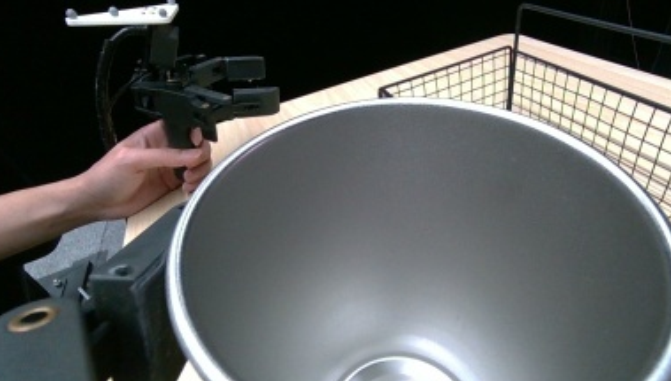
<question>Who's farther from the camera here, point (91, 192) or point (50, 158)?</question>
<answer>Point (50, 158).</answer>
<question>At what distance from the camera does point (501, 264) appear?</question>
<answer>3.7 inches.</answer>
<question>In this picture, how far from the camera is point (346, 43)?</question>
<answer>46.2 inches.</answer>
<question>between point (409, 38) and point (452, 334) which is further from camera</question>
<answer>Point (409, 38).</answer>
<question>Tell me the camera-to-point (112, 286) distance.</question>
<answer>2.5 inches.</answer>
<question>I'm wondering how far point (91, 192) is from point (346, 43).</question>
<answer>38.0 inches.</answer>
